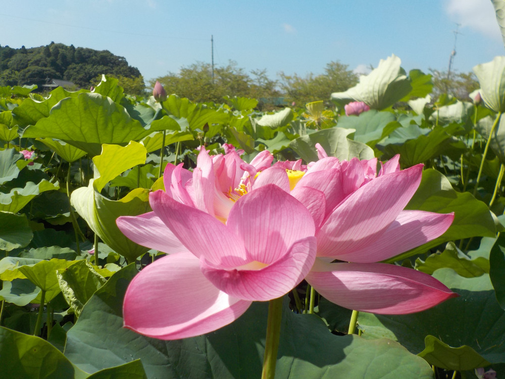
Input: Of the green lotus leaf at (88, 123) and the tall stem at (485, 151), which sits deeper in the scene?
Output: tall stem
